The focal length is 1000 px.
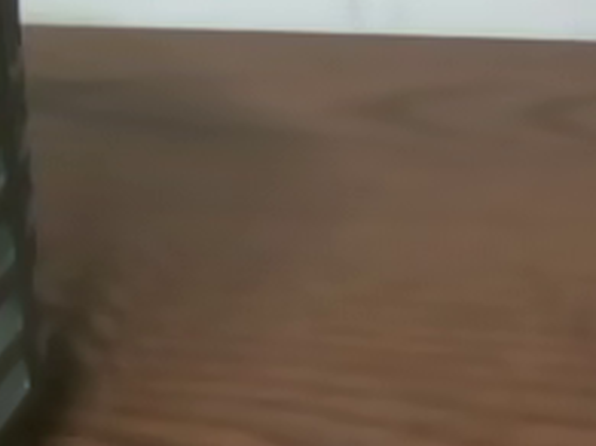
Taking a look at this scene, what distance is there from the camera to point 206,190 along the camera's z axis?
18.58 inches

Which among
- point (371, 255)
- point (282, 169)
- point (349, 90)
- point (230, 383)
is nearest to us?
point (230, 383)

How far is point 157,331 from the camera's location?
38.8 centimetres

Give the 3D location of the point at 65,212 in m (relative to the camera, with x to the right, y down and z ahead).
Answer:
(-0.102, -0.005, 0.462)

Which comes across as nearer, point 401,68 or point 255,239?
point 255,239

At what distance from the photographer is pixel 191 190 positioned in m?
0.473

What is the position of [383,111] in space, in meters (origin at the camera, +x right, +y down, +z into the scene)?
(0.047, -0.060, 0.529)

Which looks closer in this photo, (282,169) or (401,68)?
(282,169)

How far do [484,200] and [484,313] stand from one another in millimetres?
83

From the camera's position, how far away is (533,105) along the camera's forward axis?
52.9 centimetres

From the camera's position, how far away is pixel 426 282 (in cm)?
40.4

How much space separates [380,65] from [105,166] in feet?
0.572

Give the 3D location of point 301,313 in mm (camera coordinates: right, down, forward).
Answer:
(3, 35, 392)

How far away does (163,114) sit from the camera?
0.535 m

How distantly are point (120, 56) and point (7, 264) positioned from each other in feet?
1.153

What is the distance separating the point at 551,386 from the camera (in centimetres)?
35.0

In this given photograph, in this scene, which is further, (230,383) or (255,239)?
(255,239)

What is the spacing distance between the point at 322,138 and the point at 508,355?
182 millimetres

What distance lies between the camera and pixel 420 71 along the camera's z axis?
567 millimetres

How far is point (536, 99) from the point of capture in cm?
53.6

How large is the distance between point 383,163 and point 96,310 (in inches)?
6.22

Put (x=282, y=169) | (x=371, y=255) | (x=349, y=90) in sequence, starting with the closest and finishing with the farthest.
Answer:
(x=371, y=255) < (x=282, y=169) < (x=349, y=90)

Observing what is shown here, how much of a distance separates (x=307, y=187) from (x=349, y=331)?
107 mm
